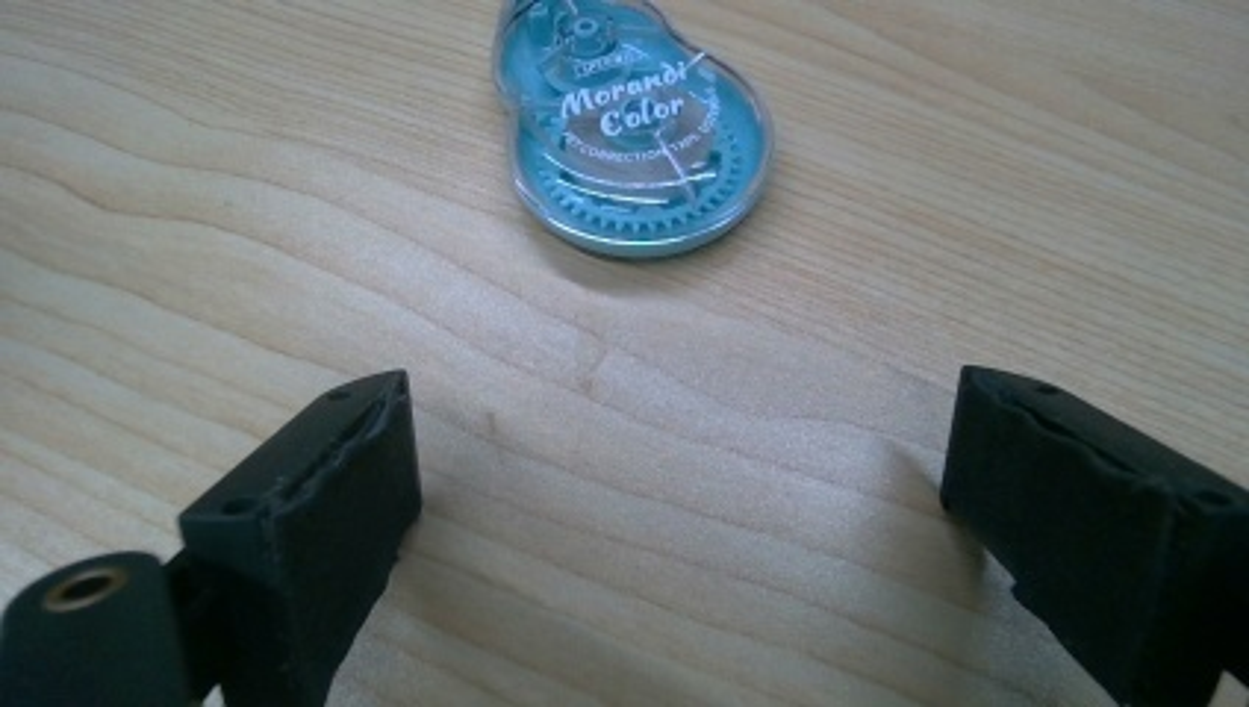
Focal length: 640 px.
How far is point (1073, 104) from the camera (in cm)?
14.4
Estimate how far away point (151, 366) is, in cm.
11.2
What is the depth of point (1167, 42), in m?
0.15
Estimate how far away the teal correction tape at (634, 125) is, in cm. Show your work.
Physical span ≈ 5.0 cm
Edges: (516, 129), (767, 129)
Apparent span = 767 - 516 = 251 px
Distance = focal length × physical span / apparent span = 640 × 5.0 / 251 = 12.7 cm
